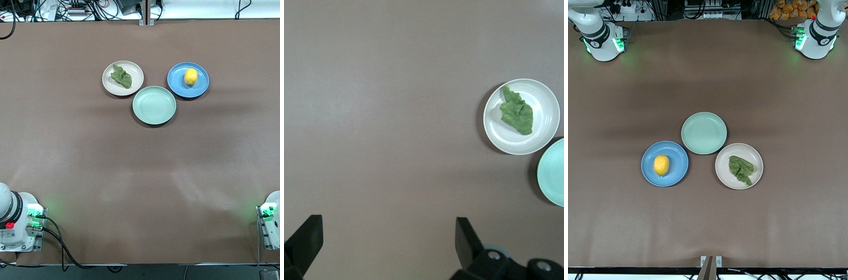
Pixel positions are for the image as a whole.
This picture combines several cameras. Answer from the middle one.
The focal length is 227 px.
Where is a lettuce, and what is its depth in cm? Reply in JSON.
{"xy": [518, 112], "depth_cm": 58.1}
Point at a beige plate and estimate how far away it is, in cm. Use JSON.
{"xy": [497, 128], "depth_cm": 60.3}
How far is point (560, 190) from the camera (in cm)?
61.9
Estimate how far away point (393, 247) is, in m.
0.657
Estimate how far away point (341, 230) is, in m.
0.655
